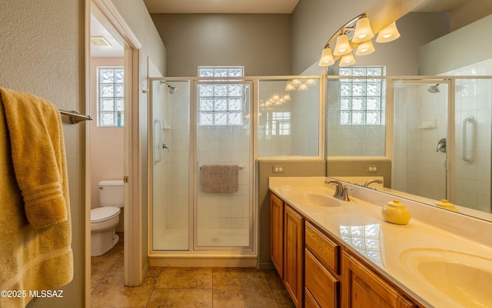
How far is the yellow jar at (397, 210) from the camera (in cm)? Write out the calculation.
Edges: (381, 213), (410, 213)
Actual span: about 14.6 cm
Span in the image = 410 - 381 = 29 px
Focal length: about 210 px
Depth = focal length * actual span / span in the image = 210 * 14.6 / 29 = 105.7 cm
